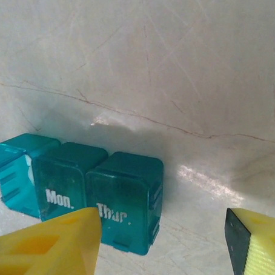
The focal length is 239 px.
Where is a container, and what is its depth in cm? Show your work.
Pixel: (99, 195)
Edges: (120, 249), (126, 152)
Size in the image = √((126 − 120)² + (249 − 152)²) = 97 px
Actual size ≈ 4.4 cm
Distance from the camera = focal length × actual size ÷ size in the image = 239 × 4.4 ÷ 97 = 10.8 cm
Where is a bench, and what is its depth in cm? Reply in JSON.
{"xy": [210, 58], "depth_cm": 8.9}
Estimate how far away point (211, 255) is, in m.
0.120
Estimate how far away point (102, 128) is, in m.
0.116
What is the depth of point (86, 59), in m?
0.106
